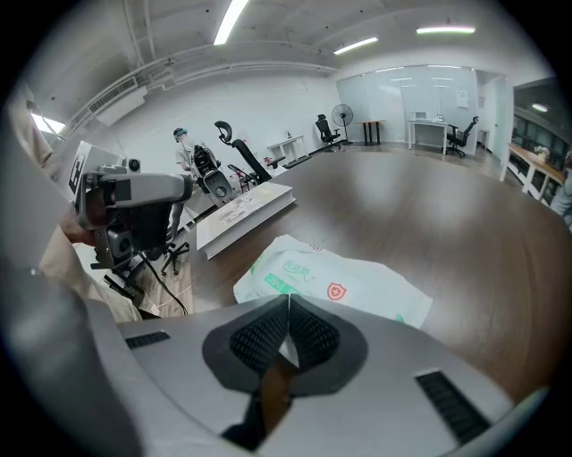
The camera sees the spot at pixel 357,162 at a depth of 0.46 m.
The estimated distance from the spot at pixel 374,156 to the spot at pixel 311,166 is 0.27 m.
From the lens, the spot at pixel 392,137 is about 3.04 m away.
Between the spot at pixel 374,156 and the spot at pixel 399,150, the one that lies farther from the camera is the spot at pixel 399,150.
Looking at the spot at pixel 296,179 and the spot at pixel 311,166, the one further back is the spot at pixel 311,166.
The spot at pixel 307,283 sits 0.12 m from the camera.
